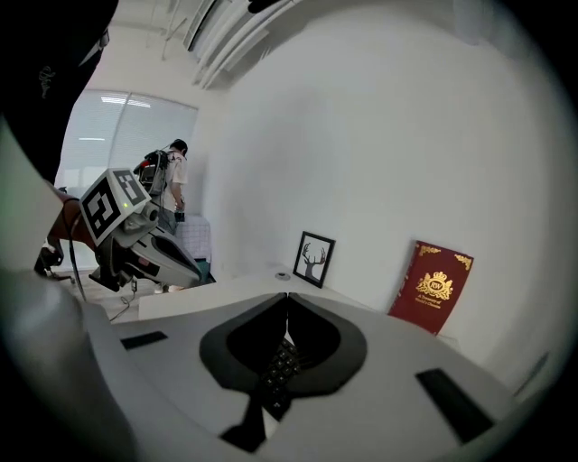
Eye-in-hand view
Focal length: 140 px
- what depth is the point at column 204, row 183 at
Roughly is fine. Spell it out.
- Sixty-six inches.
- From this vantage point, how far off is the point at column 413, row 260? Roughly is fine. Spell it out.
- Twelve inches.
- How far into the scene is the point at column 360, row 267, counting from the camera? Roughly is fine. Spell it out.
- Seventeen inches.
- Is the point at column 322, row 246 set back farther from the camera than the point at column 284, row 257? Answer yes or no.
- No.
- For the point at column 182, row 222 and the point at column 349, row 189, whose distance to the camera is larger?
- The point at column 182, row 222.
